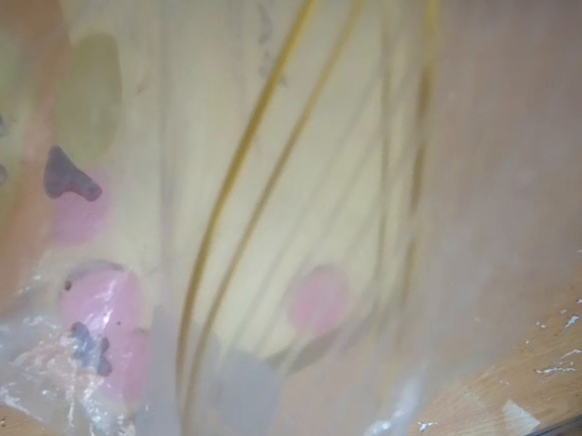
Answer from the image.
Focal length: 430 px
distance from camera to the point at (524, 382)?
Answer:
45.9 cm
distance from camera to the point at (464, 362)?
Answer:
40.8 cm
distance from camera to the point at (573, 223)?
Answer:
41.3 cm
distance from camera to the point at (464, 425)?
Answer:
43.8 cm
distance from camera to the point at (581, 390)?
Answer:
52.3 cm
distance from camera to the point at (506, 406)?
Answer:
46.1 cm
